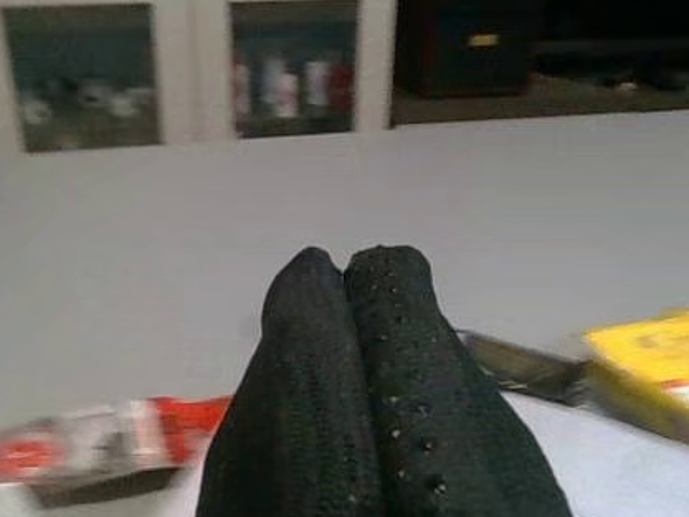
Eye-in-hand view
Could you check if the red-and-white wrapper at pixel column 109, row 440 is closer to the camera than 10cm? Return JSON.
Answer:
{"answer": false}
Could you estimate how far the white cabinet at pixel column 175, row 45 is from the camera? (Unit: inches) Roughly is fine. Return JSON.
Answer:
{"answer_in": 40}
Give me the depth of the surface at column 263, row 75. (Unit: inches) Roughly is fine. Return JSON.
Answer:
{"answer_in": 43}
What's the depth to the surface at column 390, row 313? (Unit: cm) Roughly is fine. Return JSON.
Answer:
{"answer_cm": 8}
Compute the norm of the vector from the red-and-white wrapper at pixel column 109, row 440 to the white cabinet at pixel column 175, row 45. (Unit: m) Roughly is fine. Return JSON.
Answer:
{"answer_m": 0.87}
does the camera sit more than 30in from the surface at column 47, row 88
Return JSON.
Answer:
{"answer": true}
